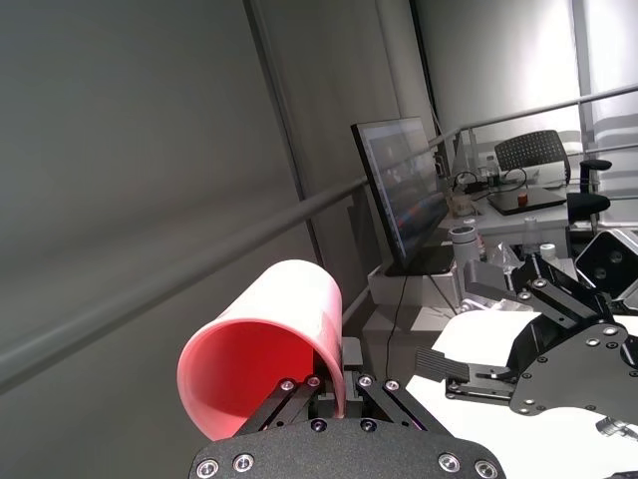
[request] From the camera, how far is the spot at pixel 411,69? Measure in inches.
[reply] 109.6
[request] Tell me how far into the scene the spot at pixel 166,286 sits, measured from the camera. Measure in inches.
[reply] 23.3
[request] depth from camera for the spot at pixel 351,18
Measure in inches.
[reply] 74.5
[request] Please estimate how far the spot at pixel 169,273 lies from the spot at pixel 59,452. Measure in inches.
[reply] 13.7
